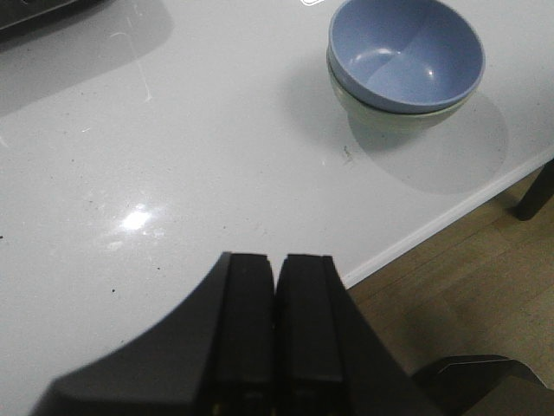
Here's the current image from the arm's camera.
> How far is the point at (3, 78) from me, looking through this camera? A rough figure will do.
46 centimetres.
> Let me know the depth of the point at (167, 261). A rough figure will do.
It's about 35 centimetres away.
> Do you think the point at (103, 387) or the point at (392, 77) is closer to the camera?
Looks like the point at (103, 387).
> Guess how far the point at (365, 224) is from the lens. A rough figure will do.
36 centimetres or so.
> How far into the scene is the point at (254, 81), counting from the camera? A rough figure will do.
About 44 centimetres.
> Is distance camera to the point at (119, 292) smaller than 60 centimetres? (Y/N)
Y.
